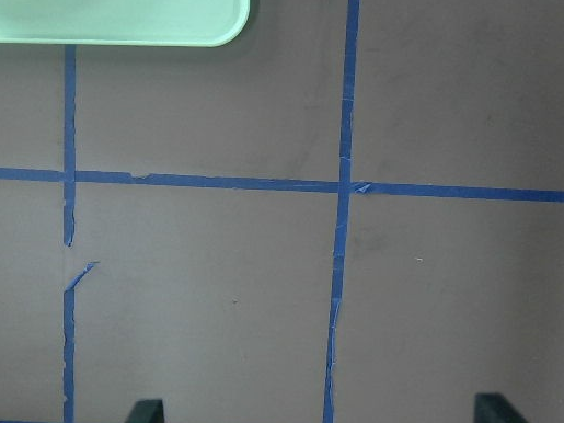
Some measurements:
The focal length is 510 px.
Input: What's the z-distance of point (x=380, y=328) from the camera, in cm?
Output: 46.5 centimeters
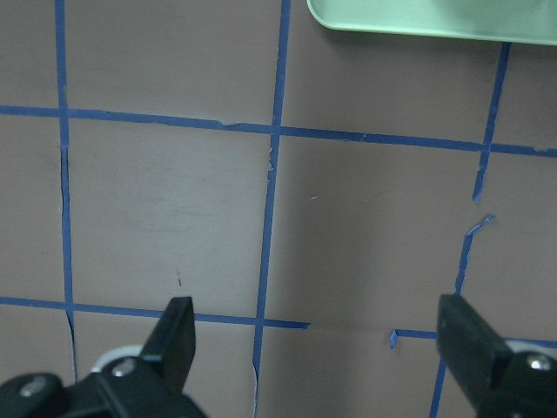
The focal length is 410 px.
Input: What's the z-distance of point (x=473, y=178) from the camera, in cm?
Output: 46.8 centimeters
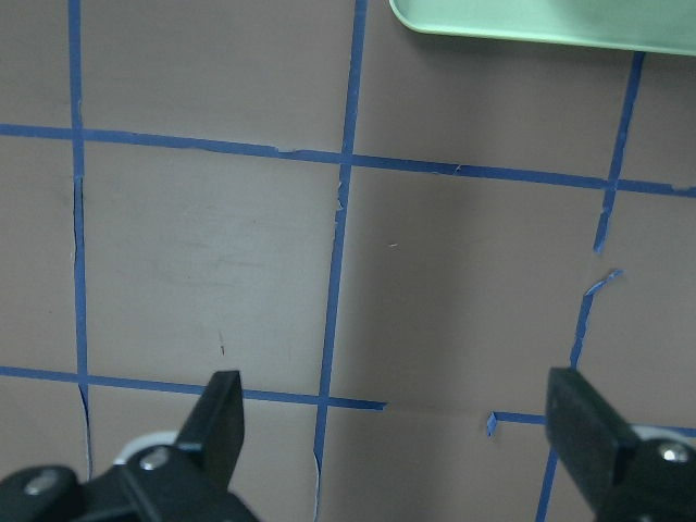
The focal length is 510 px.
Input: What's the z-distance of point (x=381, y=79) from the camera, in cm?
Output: 43.7 centimeters
